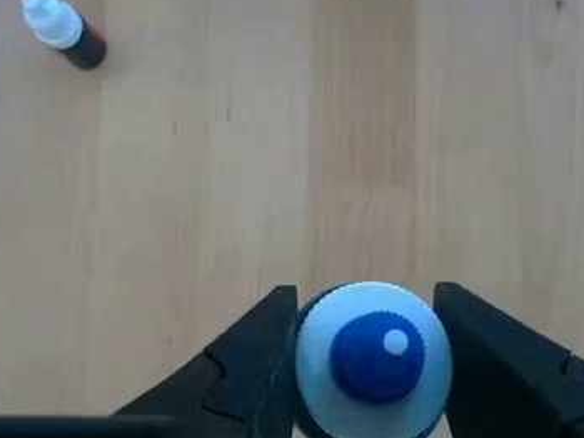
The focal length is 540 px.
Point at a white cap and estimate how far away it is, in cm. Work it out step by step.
Pixel: (52, 17)
Edges: (35, 33), (66, 2)
Apparent size = sqrt((66 - 35)^2 + (33 - 2)^2) = 44 px
Physical size ≈ 1.7 cm
Depth = focal length * physical size / apparent size = 540 * 1.7 / 44 = 20.9 cm
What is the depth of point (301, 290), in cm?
23.4
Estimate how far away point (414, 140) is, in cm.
24.0
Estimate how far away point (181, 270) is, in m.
0.236
